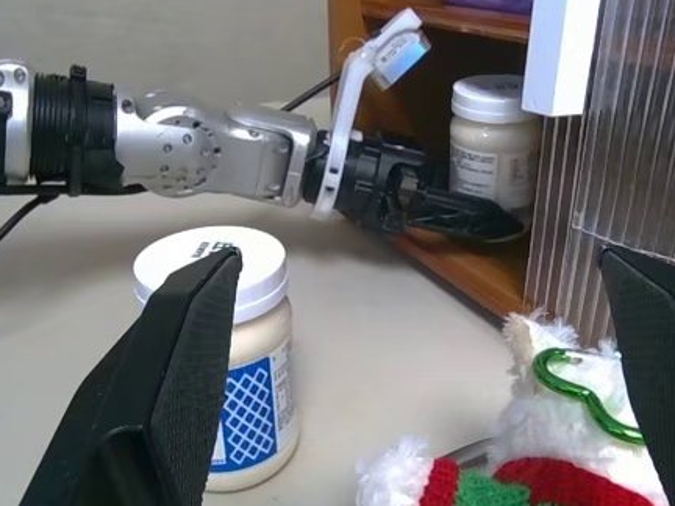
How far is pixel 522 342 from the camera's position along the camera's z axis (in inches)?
7.54

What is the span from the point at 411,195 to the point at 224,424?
0.182 meters

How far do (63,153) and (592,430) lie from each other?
0.887 ft

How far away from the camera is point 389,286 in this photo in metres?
0.399

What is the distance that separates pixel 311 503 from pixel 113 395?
0.676 ft

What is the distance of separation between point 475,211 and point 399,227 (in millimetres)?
47

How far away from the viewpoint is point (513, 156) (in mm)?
352

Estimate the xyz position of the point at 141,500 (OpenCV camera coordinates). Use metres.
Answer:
(-0.022, 0.029, 0.073)

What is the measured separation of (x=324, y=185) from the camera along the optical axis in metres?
0.355

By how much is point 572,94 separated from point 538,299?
11.0 centimetres

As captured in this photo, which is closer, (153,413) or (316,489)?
(153,413)

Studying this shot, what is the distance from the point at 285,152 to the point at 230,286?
258 millimetres

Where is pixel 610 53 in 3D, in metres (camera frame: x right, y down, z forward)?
(0.111, -0.081, 0.242)

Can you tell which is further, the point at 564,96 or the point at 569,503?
the point at 564,96

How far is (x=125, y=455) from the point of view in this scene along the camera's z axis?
6.9 centimetres

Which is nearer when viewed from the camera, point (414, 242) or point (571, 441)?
point (571, 441)

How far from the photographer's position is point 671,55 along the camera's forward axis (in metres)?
0.221

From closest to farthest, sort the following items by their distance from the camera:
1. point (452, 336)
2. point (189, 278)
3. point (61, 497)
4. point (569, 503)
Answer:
point (61, 497)
point (189, 278)
point (569, 503)
point (452, 336)

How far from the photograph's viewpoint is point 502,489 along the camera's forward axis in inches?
6.84

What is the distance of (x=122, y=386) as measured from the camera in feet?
0.239

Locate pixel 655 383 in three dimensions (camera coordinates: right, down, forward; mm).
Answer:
(45, 19, 85)

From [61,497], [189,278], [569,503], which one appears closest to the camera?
[61,497]

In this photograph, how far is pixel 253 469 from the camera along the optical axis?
253 mm
